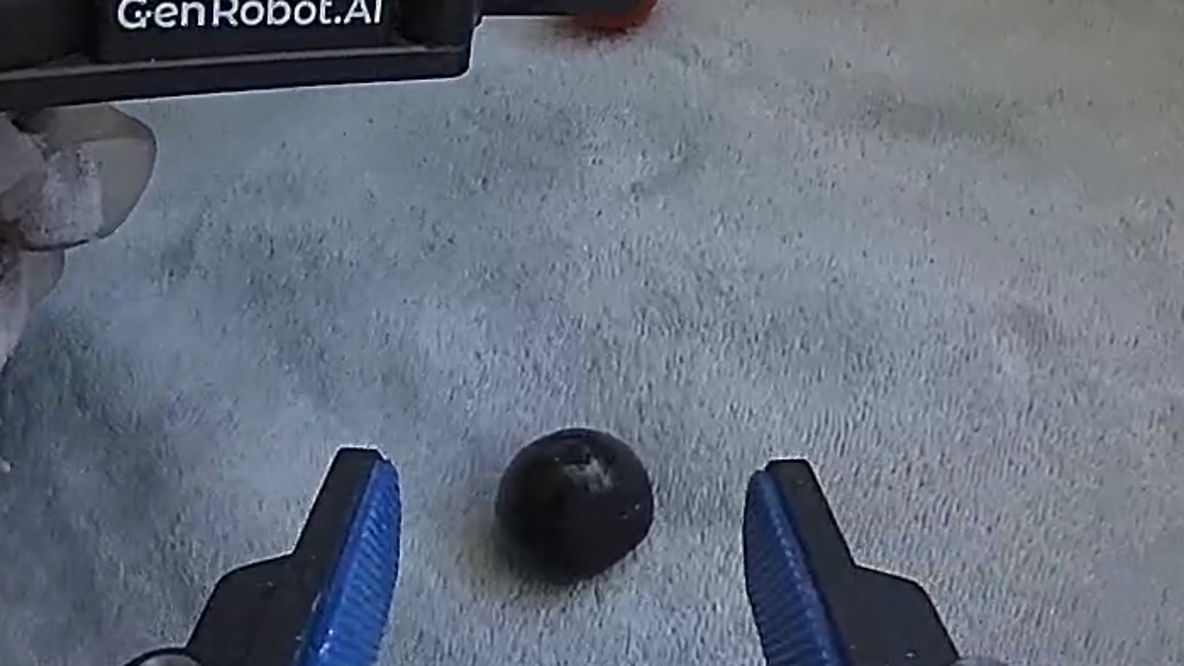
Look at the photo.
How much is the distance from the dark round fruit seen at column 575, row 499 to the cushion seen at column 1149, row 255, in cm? 11.1 cm
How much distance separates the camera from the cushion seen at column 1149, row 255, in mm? 167 mm
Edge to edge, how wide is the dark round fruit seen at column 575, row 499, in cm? 2.4 cm
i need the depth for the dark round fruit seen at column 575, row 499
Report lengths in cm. 14.9 cm
